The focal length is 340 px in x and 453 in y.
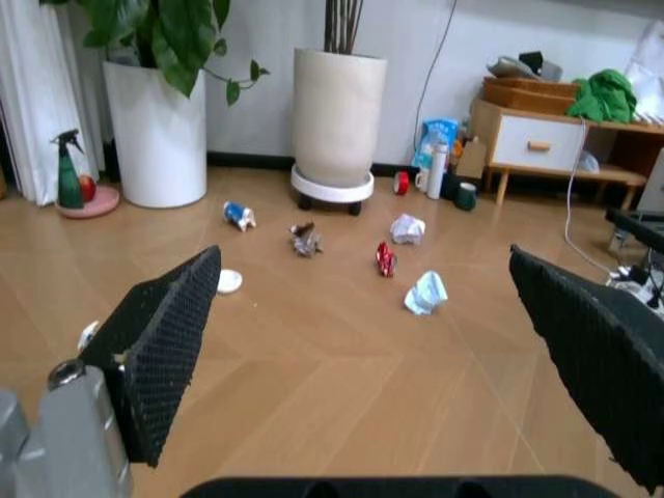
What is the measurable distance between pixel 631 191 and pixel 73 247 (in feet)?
9.051

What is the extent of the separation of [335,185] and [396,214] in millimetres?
339

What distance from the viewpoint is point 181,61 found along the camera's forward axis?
3.891 feet

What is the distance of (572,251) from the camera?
1.495 metres

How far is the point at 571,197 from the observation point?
6.879 ft

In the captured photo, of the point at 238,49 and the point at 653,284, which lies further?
the point at 238,49

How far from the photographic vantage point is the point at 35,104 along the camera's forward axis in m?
1.211

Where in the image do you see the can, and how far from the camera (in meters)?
(239,215), 1.307 meters

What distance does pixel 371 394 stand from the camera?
77.7cm

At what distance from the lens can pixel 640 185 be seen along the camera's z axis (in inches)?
73.55

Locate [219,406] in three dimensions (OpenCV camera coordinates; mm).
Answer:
(-233, 250, 710)

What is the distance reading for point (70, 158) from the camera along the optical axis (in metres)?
1.240

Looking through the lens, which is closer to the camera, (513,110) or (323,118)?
(323,118)

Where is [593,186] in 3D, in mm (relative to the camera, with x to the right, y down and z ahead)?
(1750, -317, 2157)

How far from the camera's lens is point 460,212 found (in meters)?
1.720

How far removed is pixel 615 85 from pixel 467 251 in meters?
1.242

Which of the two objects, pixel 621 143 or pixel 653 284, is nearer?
pixel 653 284

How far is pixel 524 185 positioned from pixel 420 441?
1933mm
